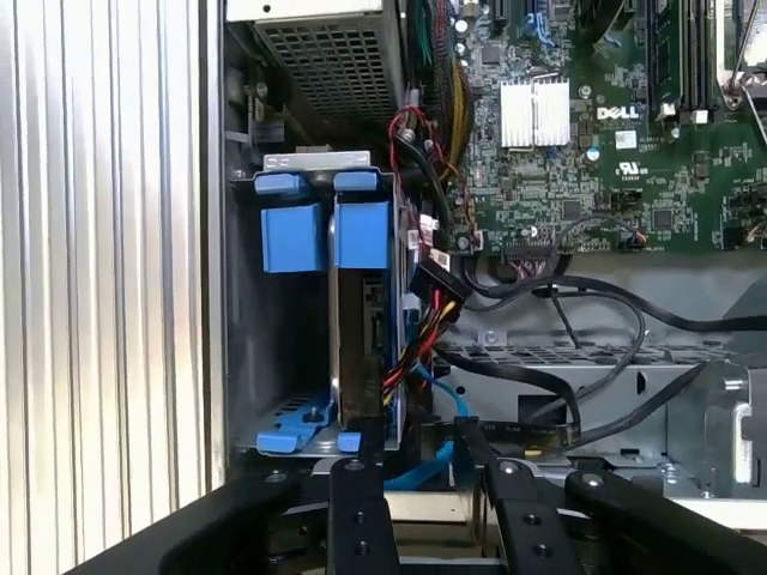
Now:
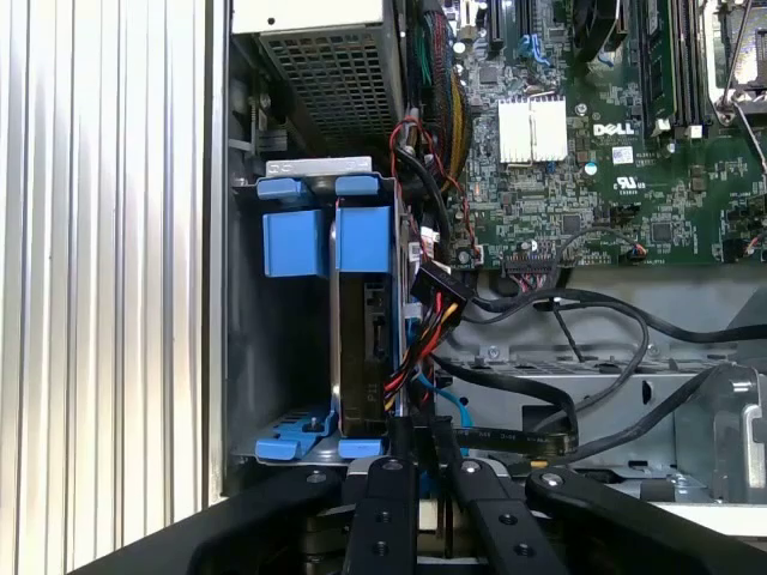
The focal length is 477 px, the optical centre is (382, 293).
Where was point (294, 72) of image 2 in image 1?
[291, 59]
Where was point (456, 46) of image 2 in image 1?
[457, 24]
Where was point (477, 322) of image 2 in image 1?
[476, 310]
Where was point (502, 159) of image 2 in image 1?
[503, 144]
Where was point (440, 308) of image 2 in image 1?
[438, 305]
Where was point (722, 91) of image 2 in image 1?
[730, 73]
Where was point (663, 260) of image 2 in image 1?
[663, 247]
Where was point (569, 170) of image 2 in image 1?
[571, 155]
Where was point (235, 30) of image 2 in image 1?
[230, 18]
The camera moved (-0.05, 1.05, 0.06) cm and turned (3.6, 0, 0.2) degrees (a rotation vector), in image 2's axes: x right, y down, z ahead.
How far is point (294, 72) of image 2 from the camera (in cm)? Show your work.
Match in image 1: (291, 59)
Lens distortion: small
Corrected for the turn = (291, 59) rotated by (-3.6, 0, -0.2) degrees = (293, 95)
Shift in y = 95 - 72 = 23 px
Pixels from centre = 95 - 293 = -198 px
Depth = (focal length * move down - pixels from centre * move ahead) / shift = (477 * 1.05 - (-198) * 0.06) / 23 = (500.85 - (-11.88)) / 23 = 512.73 / 23 = 22.3 cm
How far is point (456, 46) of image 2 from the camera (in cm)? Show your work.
Match in image 1: (457, 24)
Lens distortion: small
Corrected for the turn = (457, 24) rotated by (-3.6, 0, -0.2) degrees = (454, 62)
Shift in y = 62 - 46 = 16 px
Pixels from centre = 62 - 293 = -231 px
Depth = (focal length * move down - pixels from centre * move ahead) / shift = (477 * 1.05 - (-231) * 0.06) / 16 = (500.85 - (-13.86)) / 16 = 514.71 / 16 = 32.2 cm
